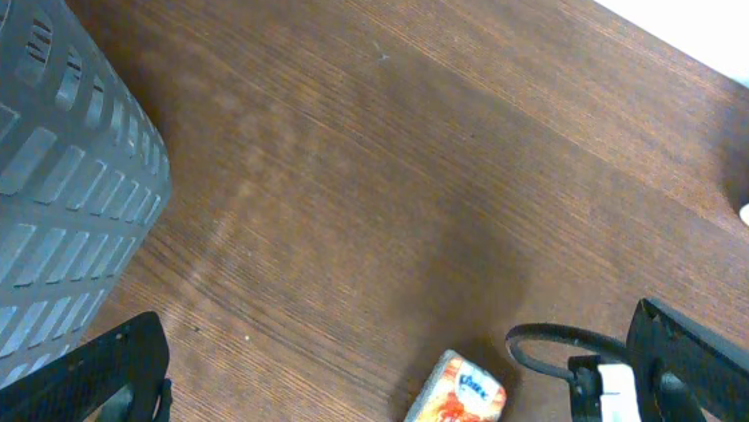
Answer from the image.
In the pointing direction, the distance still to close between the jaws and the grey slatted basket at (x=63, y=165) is 94 mm.
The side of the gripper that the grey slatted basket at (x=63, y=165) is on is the left.
